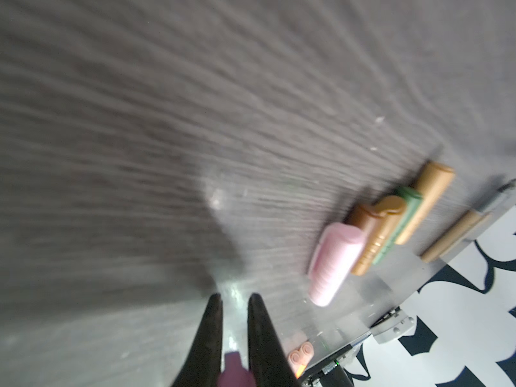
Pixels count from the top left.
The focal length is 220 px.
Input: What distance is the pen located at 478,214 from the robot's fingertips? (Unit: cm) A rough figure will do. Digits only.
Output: 33
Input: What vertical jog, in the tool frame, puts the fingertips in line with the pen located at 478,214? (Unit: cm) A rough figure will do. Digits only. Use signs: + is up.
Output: -6
